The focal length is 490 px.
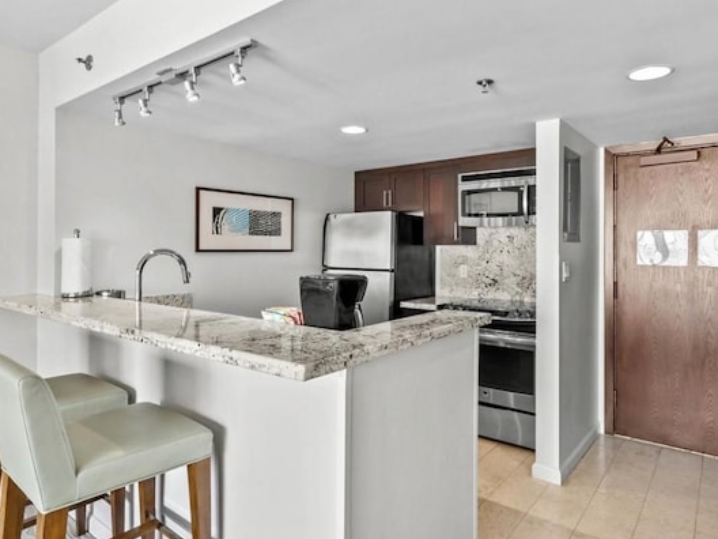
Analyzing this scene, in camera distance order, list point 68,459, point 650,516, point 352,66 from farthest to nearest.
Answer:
1. point 650,516
2. point 352,66
3. point 68,459

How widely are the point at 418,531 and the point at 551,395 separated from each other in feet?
5.02

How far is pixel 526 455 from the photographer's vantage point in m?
3.16

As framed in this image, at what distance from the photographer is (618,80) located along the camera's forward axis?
6.82ft

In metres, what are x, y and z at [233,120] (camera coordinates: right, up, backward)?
(-0.74, 0.88, -2.90)

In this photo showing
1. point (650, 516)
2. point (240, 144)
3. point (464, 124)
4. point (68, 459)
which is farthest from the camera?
point (240, 144)

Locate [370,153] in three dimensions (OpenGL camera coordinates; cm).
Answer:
(9, 91, -380)

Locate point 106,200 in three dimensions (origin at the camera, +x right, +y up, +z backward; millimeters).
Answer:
(-1439, 394, -2853)

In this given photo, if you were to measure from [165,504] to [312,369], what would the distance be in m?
1.26

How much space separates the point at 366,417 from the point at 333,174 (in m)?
3.37

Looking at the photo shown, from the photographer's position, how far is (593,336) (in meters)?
3.38

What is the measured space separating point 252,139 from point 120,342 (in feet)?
5.80

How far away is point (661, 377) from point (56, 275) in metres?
3.78

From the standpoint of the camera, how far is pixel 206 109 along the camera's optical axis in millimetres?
2699

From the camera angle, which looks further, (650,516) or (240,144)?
(240,144)

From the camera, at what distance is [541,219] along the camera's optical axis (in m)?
2.76

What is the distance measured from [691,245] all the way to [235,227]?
3.13 m

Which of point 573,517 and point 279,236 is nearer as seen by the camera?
point 573,517

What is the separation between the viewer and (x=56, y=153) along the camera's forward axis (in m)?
2.63

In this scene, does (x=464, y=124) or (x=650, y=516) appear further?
(x=464, y=124)

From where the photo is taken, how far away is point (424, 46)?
1816 mm

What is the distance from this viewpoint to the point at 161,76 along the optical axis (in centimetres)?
211

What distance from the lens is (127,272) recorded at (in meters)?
2.98
